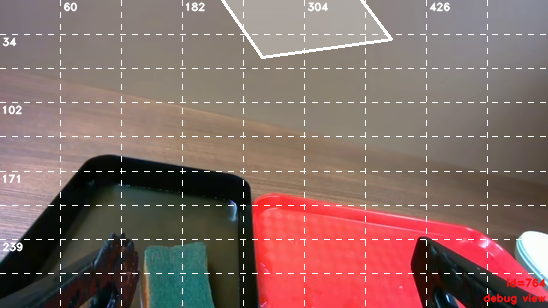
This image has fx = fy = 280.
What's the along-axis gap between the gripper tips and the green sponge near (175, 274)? The green sponge near (175, 274): 9.2 centimeters.
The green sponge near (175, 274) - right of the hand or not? No
